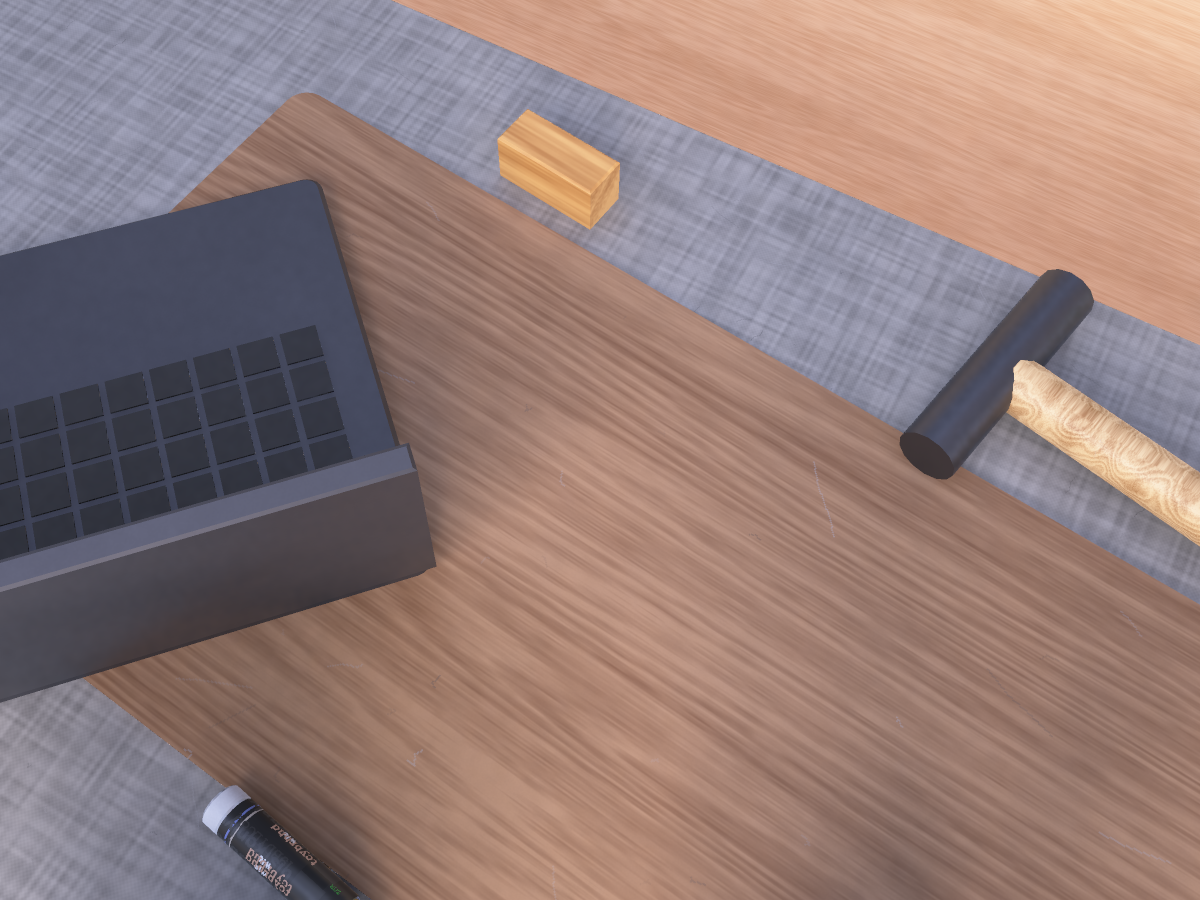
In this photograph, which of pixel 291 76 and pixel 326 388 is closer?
pixel 326 388

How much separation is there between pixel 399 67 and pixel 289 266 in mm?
139

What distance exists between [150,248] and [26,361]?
0.244ft

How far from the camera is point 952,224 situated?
1.07 metres

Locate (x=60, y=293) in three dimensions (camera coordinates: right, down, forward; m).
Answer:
(-0.240, -0.070, 0.577)

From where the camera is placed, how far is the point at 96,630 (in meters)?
0.42

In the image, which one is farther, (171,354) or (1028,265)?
(1028,265)

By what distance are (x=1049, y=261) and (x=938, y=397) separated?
22.21 inches

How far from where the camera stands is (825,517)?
1.790 feet

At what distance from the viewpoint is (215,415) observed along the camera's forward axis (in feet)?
1.80

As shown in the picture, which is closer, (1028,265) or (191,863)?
(191,863)

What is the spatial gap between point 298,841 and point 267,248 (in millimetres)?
265

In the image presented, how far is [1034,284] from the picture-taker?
580 millimetres

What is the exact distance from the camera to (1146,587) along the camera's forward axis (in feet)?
1.75

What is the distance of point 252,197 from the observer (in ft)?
1.98

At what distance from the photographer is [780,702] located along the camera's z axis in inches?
20.05

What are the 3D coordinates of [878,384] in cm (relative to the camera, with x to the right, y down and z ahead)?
(12.4, -2.9, 57.8)
